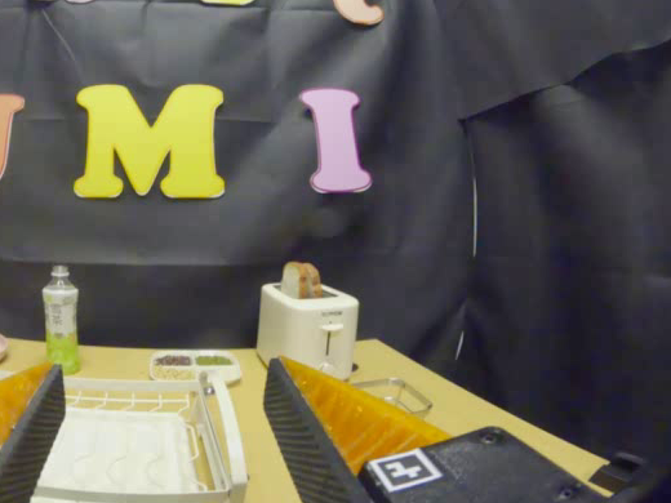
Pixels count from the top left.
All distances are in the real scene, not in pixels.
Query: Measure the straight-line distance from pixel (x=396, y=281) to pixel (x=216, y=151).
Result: Measured in 3D, the distance from pixel (x=396, y=281) to pixel (x=216, y=151) is 0.605 m.
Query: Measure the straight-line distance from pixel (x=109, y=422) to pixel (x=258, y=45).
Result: Measured in 3D, the distance from pixel (x=109, y=422) to pixel (x=258, y=45) is 0.988 m.
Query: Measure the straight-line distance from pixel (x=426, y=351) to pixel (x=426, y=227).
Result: Measured in 3D, the distance from pixel (x=426, y=351) to pixel (x=426, y=227) is 0.400 m.
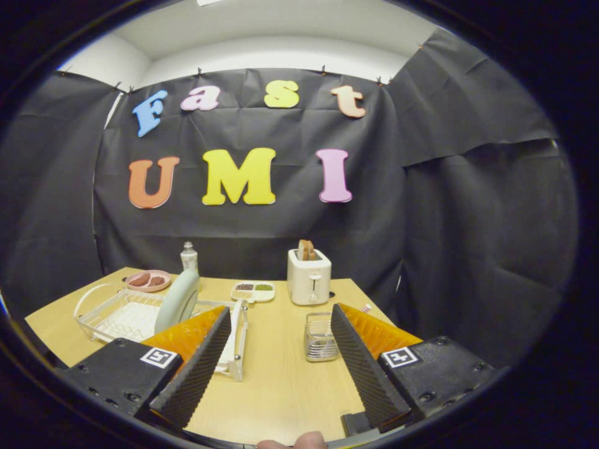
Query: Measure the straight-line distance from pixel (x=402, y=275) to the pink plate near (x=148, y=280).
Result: Measured in 3D, the distance from pixel (x=402, y=275) to the pink plate near (x=148, y=280) is 1.255 m.
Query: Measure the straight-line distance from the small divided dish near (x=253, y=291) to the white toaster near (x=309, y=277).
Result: Measured in 3D, the distance from the small divided dish near (x=253, y=291) to the white toaster near (x=309, y=277) is 0.224 m.
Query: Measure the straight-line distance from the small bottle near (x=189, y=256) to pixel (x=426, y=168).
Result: Measured in 3D, the distance from the small bottle near (x=189, y=256) to pixel (x=426, y=168) is 1.101 m.
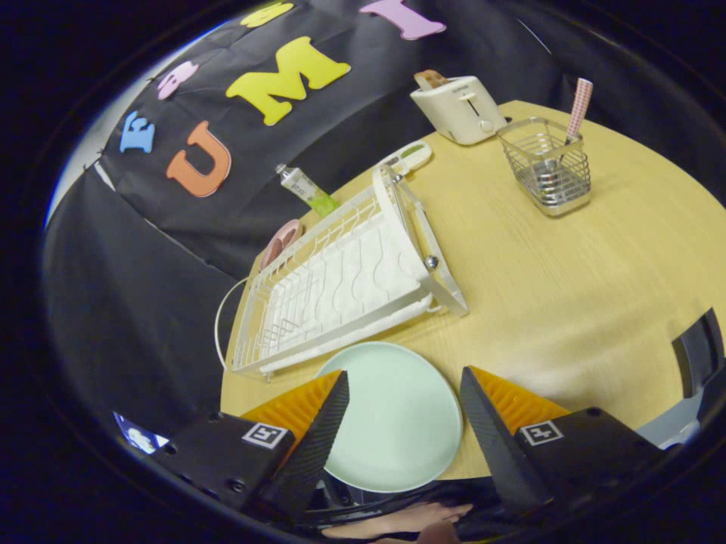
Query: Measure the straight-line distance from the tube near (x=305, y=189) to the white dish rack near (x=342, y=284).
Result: Measured in 3D, the distance from the tube near (x=305, y=189) to the white dish rack near (x=342, y=284) is 0.323 m.
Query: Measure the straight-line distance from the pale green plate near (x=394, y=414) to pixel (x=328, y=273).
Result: Measured in 3D, the distance from the pale green plate near (x=394, y=414) to pixel (x=328, y=273) is 0.305 m.
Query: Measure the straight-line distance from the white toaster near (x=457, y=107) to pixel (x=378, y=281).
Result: Measured in 3D, the distance from the white toaster near (x=457, y=107) to pixel (x=378, y=281) is 0.398 m.
